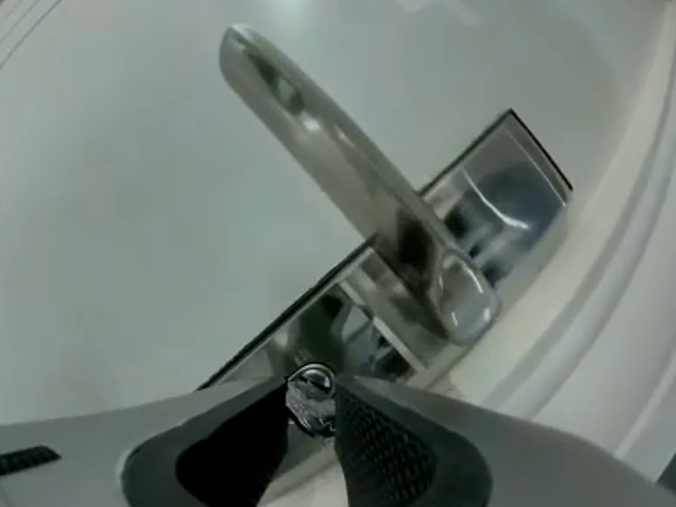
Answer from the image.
Query: Not the length, the width: how wide is the silver lever handle seen at column 456, row 297 (cm)? Leave out the unit.
Result: 2.1
